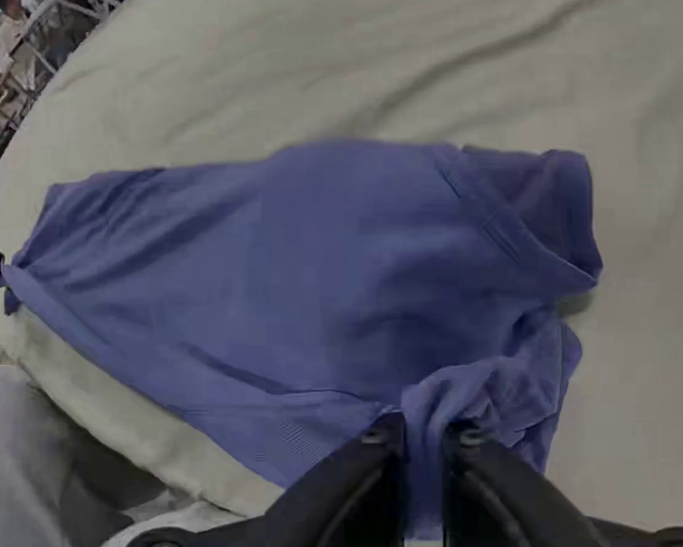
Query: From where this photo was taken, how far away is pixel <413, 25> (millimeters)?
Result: 261 mm
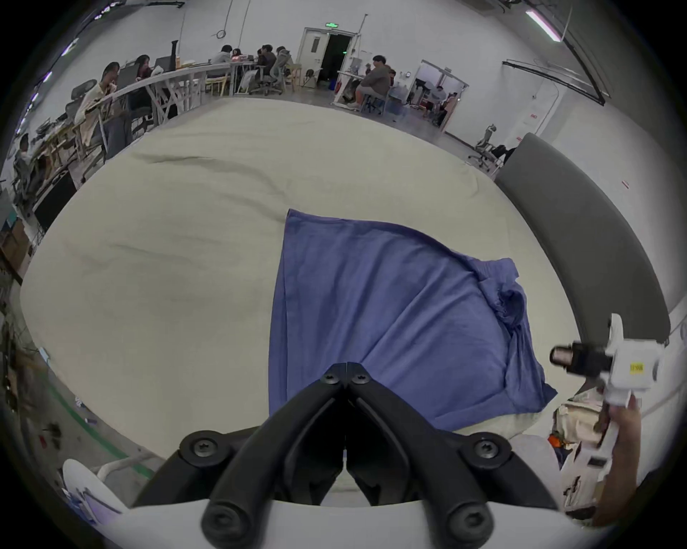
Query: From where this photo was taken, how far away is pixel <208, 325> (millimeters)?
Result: 203 mm
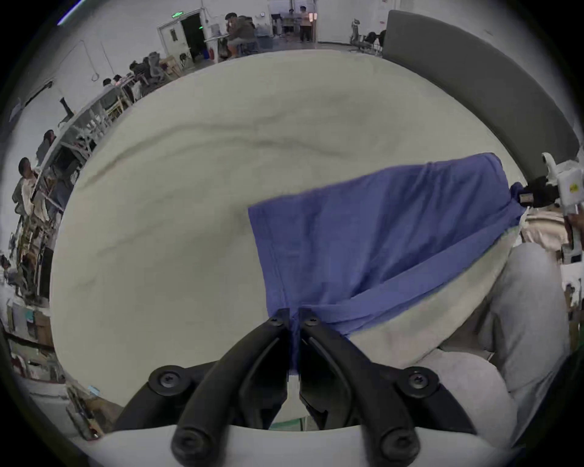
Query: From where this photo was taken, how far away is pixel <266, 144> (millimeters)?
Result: 237 mm
